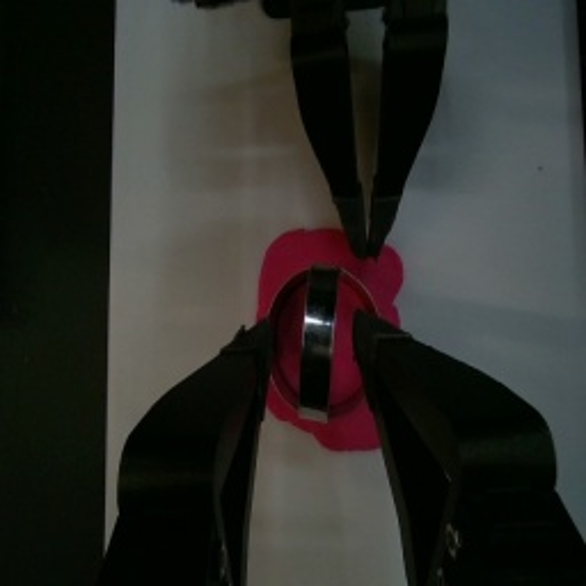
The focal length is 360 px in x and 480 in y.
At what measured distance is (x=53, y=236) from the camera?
24.3cm

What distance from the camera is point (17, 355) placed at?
241mm

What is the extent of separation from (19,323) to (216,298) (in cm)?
14.0

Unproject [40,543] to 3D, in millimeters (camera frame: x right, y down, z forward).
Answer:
(-162, 121, 230)

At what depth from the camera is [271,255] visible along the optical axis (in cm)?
21.9

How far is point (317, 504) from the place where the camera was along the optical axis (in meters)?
0.209

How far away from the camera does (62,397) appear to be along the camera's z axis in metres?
0.235

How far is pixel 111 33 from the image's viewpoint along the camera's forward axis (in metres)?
0.248

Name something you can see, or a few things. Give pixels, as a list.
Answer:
- cutter (319, 351)

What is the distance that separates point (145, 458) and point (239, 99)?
7.90 inches

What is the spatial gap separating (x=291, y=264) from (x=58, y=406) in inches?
6.70

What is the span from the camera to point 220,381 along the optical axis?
9.5 cm

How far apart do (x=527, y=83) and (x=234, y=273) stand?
19.5cm

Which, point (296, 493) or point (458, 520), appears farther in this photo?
point (296, 493)

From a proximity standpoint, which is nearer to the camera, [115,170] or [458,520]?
[458,520]

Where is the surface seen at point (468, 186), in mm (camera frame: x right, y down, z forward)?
(105, -48, 211)

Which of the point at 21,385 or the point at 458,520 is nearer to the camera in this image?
the point at 458,520

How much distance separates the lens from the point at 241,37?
0.234 m
